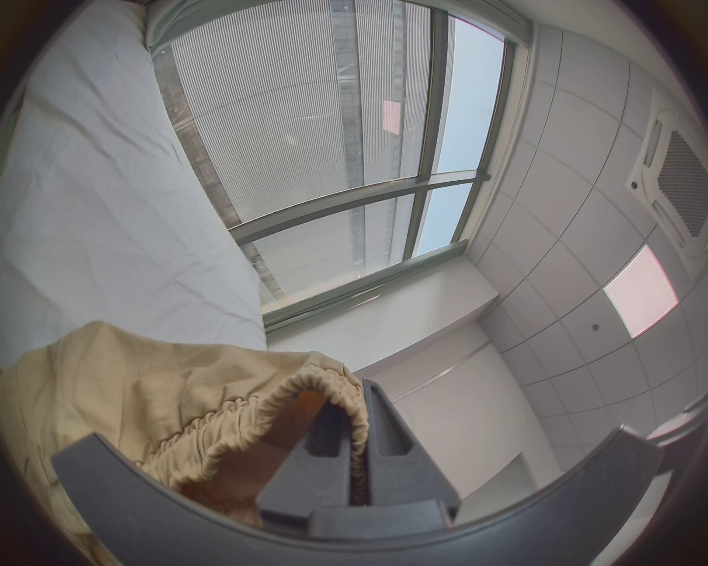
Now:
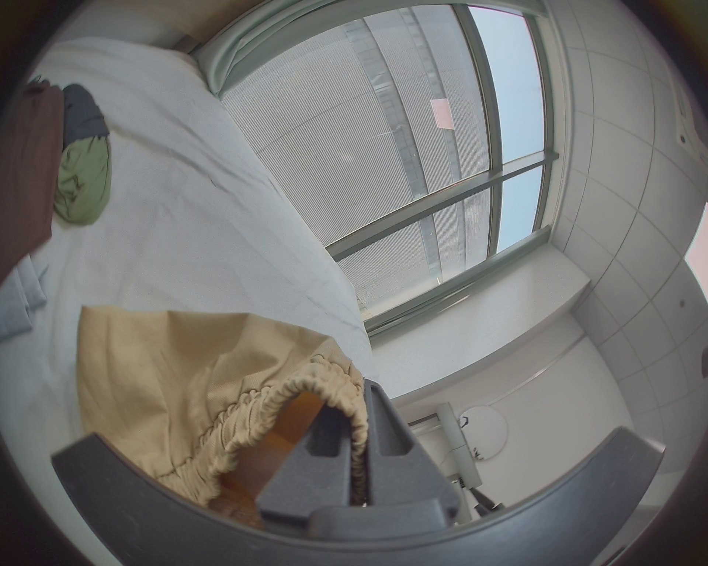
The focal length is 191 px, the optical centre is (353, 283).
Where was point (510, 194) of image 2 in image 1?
[435, 204]
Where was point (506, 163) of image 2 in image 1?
[435, 173]
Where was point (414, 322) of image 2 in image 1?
[323, 317]
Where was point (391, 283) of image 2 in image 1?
[301, 275]
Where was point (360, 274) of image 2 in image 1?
[267, 262]
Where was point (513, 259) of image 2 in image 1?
[426, 266]
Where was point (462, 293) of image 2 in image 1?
[373, 292]
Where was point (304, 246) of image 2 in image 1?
[194, 224]
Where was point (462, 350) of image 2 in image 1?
[367, 348]
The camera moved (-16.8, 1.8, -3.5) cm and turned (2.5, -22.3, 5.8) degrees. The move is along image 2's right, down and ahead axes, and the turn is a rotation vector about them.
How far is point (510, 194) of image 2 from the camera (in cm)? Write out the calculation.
In image 1: (435, 204)
Lens distortion: too large to triangulate
Depth by eye ≈ 147.2 cm
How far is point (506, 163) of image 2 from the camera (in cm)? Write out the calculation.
In image 1: (435, 173)
Lens distortion: too large to triangulate
Depth by eye ≈ 129.6 cm
